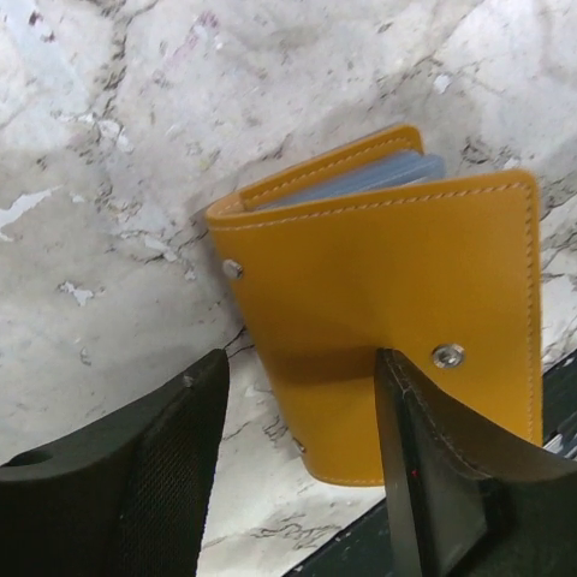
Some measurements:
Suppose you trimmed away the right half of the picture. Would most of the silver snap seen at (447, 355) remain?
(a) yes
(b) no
b
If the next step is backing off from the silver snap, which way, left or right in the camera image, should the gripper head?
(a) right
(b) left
b
